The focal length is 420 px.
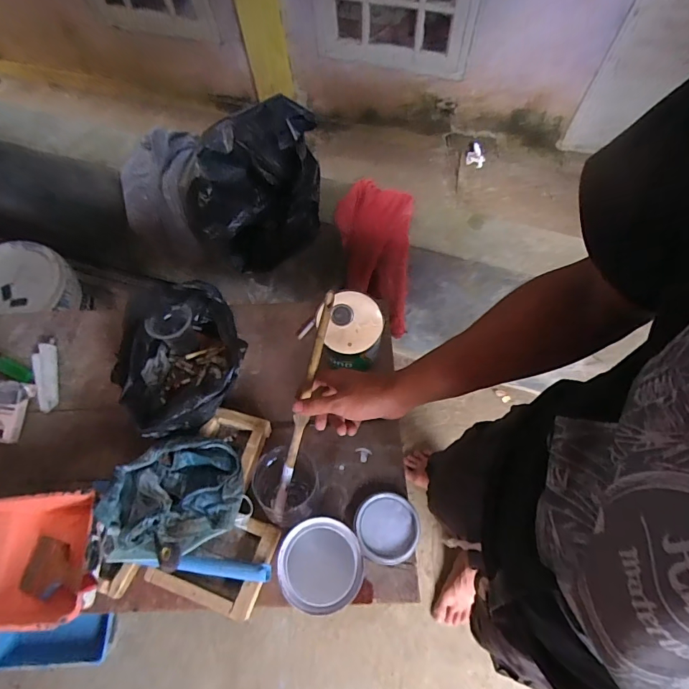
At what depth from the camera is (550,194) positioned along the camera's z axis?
6.849 ft

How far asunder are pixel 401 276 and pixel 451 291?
12.7cm

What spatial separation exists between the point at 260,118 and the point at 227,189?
0.139 meters

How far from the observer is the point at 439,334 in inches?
44.35

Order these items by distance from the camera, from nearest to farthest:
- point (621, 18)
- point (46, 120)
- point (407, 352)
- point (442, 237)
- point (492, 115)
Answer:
point (442, 237) → point (46, 120) → point (407, 352) → point (621, 18) → point (492, 115)

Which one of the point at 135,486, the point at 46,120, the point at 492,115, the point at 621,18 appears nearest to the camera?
the point at 135,486

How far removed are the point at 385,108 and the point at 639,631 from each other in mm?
2323

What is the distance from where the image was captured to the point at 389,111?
210.2 centimetres

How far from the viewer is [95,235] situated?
1245 millimetres

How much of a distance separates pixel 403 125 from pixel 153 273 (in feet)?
4.942

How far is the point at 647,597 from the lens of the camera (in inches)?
8.72

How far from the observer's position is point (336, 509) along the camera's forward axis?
64.2 centimetres

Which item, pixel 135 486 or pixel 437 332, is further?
pixel 437 332

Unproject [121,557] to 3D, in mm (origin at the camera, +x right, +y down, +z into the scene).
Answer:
(-294, 281, 551)

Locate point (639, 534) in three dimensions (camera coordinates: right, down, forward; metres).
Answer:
(0.165, 0.106, 0.233)

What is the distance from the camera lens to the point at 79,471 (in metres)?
0.668

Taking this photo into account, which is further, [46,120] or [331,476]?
[46,120]

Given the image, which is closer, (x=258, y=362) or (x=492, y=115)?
(x=258, y=362)

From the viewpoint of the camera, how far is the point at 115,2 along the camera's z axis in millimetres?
1978

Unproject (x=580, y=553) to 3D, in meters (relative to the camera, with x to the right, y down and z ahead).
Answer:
(0.166, 0.147, 0.293)

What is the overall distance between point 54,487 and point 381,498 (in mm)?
508

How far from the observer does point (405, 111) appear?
2049 millimetres

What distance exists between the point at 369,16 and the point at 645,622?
7.137 ft
